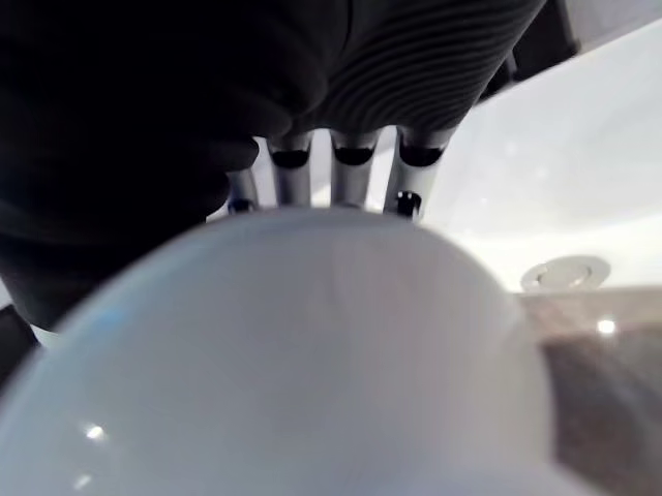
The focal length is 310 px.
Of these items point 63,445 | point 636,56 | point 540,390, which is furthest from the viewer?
point 636,56

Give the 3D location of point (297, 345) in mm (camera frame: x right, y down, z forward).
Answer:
(-5, 18, 66)

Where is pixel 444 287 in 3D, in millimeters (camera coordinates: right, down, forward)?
(38, 9, 97)

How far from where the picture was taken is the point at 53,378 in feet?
0.214

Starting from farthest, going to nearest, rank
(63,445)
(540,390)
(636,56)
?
1. (636,56)
2. (540,390)
3. (63,445)

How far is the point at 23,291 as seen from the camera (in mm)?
61

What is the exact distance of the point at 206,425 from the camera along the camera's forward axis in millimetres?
60

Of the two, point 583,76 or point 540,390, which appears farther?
point 583,76

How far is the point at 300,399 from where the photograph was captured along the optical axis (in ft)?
0.208

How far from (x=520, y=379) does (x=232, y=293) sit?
111 mm

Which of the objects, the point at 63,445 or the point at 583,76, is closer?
the point at 63,445

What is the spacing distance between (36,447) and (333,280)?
69 mm

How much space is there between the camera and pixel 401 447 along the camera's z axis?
0.223ft

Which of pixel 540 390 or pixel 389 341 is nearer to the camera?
pixel 389 341

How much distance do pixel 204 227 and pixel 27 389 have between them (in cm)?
5.1

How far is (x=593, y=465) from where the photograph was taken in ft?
0.521

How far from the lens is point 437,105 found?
0.068 m

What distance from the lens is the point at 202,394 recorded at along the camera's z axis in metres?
0.061

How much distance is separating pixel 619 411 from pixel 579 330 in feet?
0.173

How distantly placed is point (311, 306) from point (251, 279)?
0.014 meters

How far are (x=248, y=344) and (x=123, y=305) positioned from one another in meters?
0.027

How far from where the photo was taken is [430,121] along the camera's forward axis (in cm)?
7.4

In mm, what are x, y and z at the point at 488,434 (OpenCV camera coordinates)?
(47, 49, 88)
